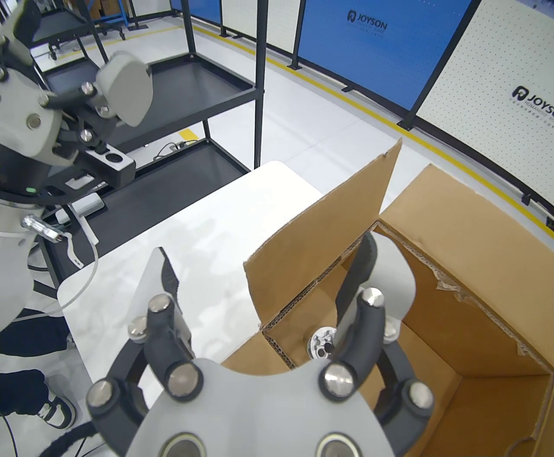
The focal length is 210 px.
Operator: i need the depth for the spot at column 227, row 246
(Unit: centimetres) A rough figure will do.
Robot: 45
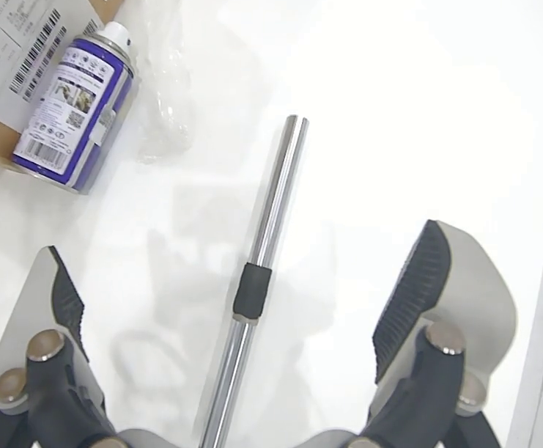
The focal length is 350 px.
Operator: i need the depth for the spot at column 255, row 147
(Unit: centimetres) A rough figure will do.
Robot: 25
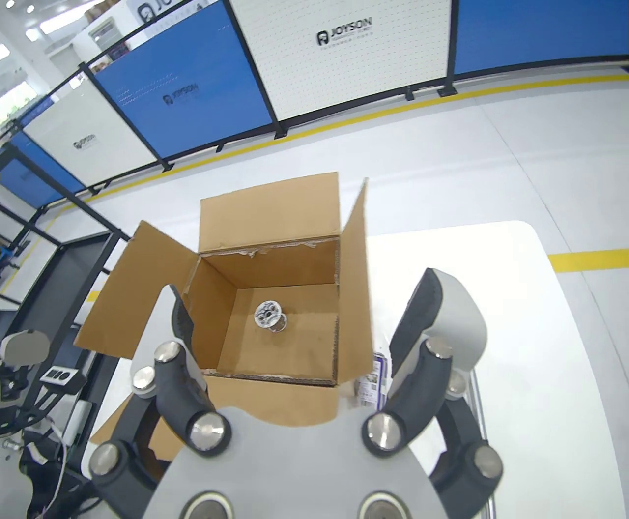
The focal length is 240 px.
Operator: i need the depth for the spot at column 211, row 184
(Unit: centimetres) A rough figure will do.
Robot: 215
